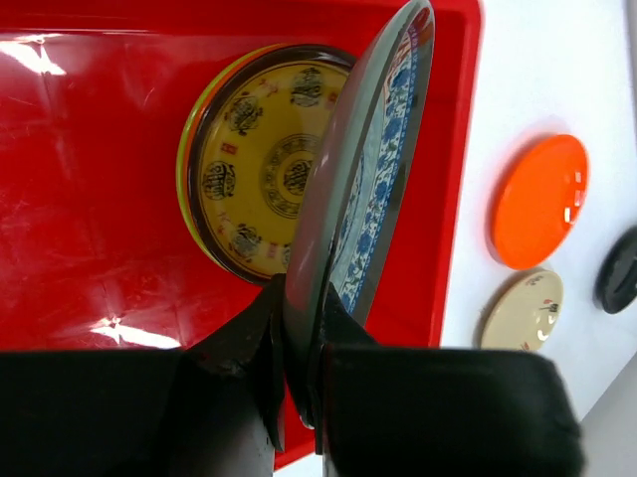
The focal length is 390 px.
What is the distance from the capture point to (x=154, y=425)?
3.1 centimetres

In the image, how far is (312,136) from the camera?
0.240 metres

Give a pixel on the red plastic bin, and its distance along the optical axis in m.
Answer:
(90,199), 0.214 m

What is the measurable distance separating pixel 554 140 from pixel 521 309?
22.1 centimetres

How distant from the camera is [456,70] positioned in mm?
221

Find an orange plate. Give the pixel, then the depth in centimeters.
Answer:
[537,199], 42.7 centimeters

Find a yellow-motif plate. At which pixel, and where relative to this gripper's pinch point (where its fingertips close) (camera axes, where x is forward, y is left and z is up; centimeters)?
(269, 174), offset (8.6, 2.4, 5.7)

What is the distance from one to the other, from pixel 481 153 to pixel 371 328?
0.632ft

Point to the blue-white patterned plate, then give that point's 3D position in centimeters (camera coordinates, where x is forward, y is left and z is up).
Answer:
(373, 169), at (18.6, -2.6, 3.5)

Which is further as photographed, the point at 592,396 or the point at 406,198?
the point at 592,396

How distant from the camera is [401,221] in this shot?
0.953ft

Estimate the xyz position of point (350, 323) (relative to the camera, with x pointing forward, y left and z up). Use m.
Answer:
(0.097, -0.008, -0.020)

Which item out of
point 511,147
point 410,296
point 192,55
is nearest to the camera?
point 192,55

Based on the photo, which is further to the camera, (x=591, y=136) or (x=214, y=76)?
(x=591, y=136)

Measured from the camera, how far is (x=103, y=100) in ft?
0.660

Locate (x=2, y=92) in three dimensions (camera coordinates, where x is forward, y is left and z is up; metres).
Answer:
(0.181, 0.148, 0.070)

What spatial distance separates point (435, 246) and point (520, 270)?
263 mm

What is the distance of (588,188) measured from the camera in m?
0.483

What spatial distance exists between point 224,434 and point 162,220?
207mm

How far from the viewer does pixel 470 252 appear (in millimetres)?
411

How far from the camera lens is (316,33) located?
0.239m
